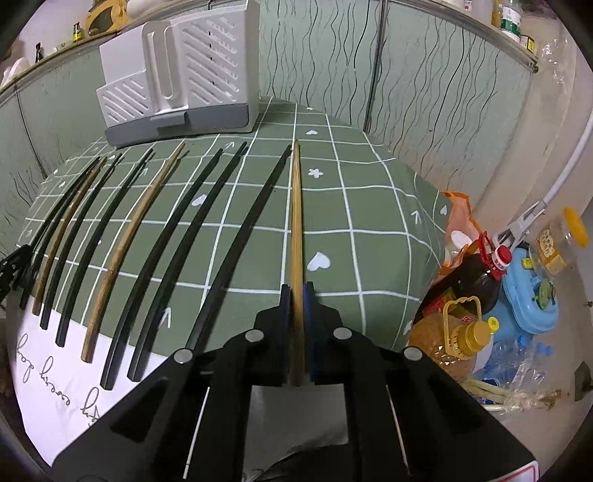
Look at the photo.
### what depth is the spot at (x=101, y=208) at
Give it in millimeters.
Depth: 172 millimeters.

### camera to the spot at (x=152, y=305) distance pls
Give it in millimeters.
It's about 121 millimeters away.

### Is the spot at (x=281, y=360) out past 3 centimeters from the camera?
Yes

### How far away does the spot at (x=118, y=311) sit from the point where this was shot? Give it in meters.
The spot at (x=118, y=311) sits about 0.114 meters away.

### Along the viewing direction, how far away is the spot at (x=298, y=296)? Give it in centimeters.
The spot at (x=298, y=296) sits about 12.6 centimeters away.

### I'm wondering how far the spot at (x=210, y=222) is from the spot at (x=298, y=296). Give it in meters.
They're about 0.089 meters apart.

